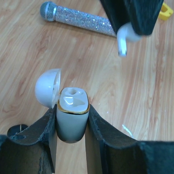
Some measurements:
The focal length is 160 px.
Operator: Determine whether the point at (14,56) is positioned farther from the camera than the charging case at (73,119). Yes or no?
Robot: Yes
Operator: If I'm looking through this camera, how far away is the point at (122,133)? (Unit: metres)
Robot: It's 0.085 m away.
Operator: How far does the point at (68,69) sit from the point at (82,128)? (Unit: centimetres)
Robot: roughly 29.0 cm
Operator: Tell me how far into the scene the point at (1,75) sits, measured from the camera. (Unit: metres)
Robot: 0.357 m, roughly.
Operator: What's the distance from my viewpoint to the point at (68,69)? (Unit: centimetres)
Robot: Depth: 38.2 cm.
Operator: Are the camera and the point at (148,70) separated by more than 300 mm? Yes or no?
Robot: Yes
